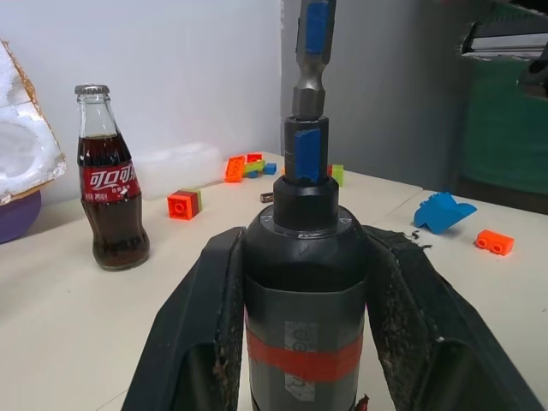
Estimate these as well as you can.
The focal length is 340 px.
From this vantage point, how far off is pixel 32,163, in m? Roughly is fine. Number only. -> 0.40
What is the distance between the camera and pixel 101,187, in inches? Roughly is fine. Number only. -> 13
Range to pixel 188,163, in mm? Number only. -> 590
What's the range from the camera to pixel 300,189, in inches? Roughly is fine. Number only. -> 3
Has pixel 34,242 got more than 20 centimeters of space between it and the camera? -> yes
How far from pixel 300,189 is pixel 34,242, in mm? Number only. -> 449
